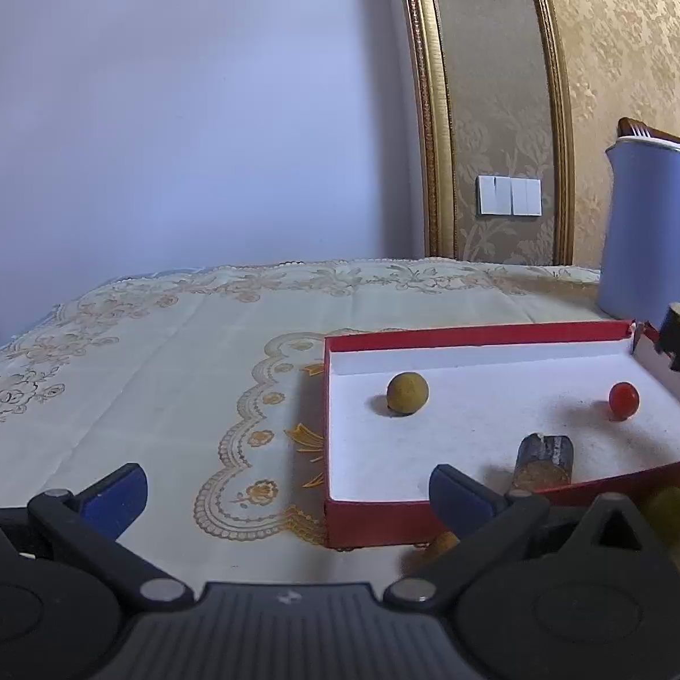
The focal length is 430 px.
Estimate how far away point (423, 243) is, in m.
0.921
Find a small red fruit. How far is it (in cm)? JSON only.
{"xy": [624, 401], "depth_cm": 24.8}
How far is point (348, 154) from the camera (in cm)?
91.2
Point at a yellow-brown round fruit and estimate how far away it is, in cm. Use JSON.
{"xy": [408, 392], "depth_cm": 29.0}
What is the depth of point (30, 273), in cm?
100.2
